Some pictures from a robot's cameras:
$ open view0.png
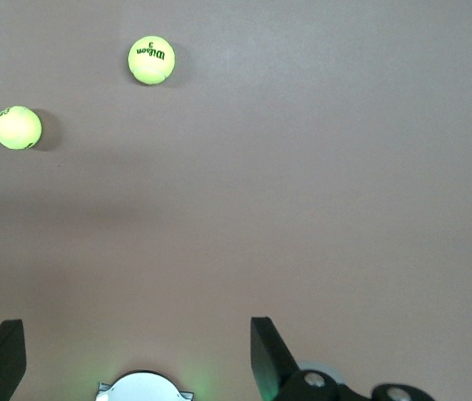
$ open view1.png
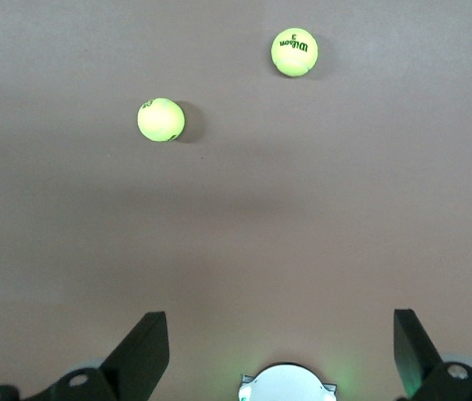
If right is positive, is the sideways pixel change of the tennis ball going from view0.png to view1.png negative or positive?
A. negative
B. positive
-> B. positive
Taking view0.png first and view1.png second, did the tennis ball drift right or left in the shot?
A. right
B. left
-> A. right
